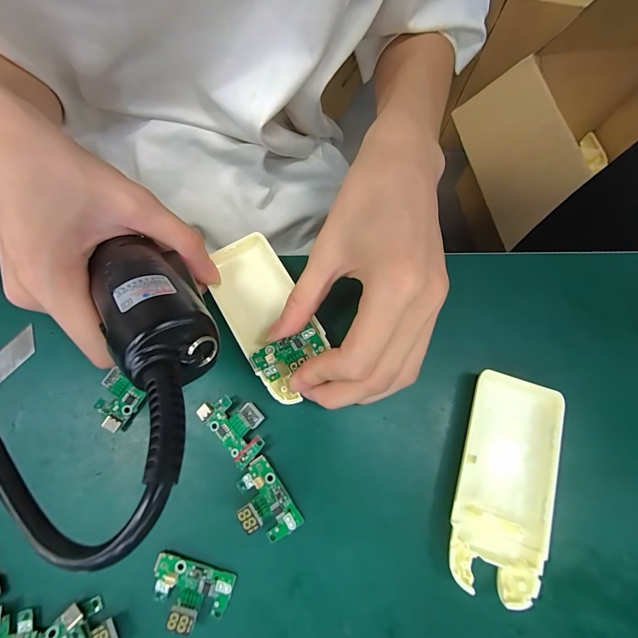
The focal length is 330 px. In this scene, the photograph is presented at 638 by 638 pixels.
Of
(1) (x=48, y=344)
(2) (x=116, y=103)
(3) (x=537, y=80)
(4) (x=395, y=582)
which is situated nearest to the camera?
(4) (x=395, y=582)

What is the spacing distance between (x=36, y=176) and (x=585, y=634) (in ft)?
1.093

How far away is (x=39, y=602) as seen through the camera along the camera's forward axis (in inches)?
6.48

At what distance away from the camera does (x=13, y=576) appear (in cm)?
16.8

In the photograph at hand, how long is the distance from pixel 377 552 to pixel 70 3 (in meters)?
0.353

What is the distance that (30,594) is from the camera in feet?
0.543

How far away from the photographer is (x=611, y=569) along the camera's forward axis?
6.55 inches

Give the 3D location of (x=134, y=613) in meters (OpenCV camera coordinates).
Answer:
(-0.091, 0.144, 0.162)

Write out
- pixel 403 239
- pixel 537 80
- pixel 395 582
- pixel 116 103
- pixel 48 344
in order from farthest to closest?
pixel 537 80, pixel 116 103, pixel 48 344, pixel 395 582, pixel 403 239

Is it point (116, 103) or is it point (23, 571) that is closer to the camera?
point (23, 571)

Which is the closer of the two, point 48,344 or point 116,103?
point 48,344

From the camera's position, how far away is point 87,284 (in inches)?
5.79

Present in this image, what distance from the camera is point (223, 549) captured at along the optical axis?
0.168 m

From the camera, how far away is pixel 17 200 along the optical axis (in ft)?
0.471

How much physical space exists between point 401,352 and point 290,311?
0.209ft

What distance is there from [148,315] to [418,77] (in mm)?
219

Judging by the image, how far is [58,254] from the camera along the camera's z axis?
14.2 cm

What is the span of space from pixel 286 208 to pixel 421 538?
29.8cm

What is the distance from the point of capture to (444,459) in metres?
0.181

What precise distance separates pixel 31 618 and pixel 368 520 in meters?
0.171

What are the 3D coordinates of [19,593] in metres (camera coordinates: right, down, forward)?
(-0.150, 0.137, 0.165)

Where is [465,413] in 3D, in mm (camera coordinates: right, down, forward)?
(82, 53, 185)

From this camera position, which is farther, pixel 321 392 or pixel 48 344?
pixel 48 344
